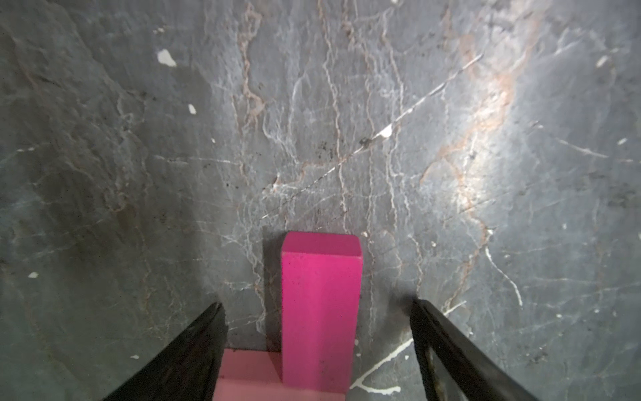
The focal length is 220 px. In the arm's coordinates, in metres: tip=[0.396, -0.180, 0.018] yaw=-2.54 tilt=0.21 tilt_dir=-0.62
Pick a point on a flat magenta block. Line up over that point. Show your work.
Flat magenta block: at (321, 312)
Going straight down, the gripper lands at: (320, 318)
Error right in the image ≈ 0.001 m
Error up in the image ≈ 0.012 m
Image right, in the arm's axes = (cos(yaw), sin(yaw)) = (cos(-2.54), sin(-2.54)) = (-0.824, -0.566)
Image up, in the arm's axes = (-sin(yaw), cos(yaw)) = (0.566, -0.824)
Move = error right · image right + error up · image up = 0.001 · (-0.824, -0.566) + 0.012 · (0.566, -0.824) = (0.006, -0.010) m
New position = tip + move = (0.396, -0.180) + (0.006, -0.010) = (0.402, -0.190) m
Distance to move = √(0.006² + (-0.010)²) = 0.012 m
Lined up already (within 0.02 m)? 0.012 < 0.02, so yes
